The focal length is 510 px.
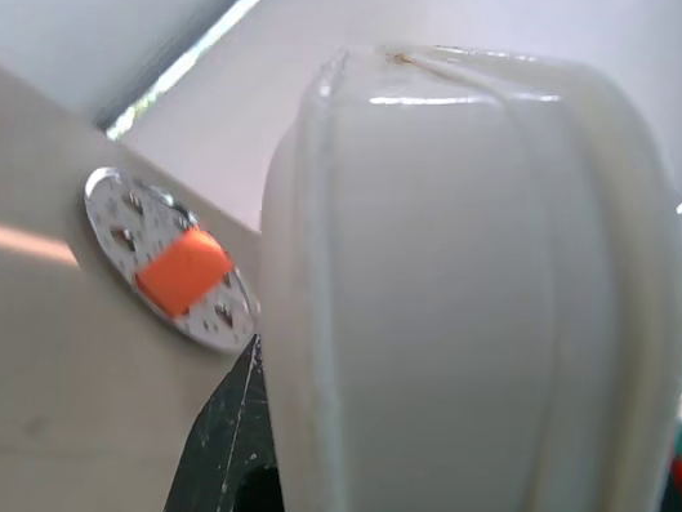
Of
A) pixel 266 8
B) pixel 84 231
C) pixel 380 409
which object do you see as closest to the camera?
pixel 380 409

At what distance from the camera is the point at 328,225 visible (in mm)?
65

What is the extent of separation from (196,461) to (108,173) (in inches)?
21.42

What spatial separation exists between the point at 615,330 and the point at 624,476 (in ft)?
0.057

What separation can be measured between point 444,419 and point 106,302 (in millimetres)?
389

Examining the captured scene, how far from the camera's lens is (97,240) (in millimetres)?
444

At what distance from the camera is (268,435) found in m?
0.064

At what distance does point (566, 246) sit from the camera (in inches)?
2.54

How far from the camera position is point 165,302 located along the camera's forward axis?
1.476 ft

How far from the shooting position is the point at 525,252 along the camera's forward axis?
6.3cm

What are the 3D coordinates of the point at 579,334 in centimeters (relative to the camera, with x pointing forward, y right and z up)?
(6.0, 2.9, -0.9)

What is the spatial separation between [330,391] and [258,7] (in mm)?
902

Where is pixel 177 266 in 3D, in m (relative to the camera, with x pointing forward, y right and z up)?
(0.456, -0.146, -0.009)

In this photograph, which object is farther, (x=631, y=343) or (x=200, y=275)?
(x=200, y=275)

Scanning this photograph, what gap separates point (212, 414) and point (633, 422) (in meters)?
0.053

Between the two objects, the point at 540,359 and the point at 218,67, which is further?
the point at 218,67

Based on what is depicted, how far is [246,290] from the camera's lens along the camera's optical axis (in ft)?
2.064

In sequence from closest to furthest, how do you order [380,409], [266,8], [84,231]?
[380,409]
[84,231]
[266,8]

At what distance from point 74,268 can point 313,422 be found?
1.281 feet

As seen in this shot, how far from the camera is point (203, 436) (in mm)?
64

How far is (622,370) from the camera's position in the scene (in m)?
0.060

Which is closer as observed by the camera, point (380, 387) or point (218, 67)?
point (380, 387)

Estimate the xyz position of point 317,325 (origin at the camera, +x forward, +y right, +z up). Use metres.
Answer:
(0.060, -0.003, -0.008)
